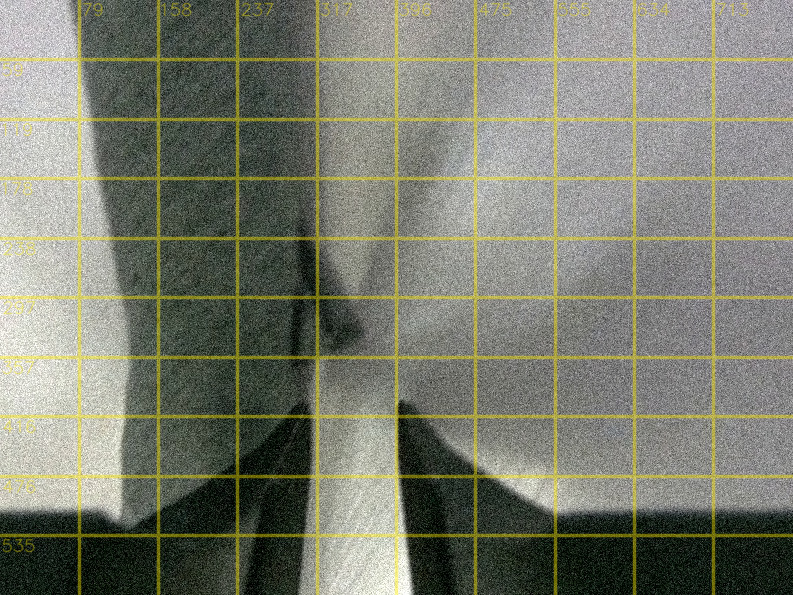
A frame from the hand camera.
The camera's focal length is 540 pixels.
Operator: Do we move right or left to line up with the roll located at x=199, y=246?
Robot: left
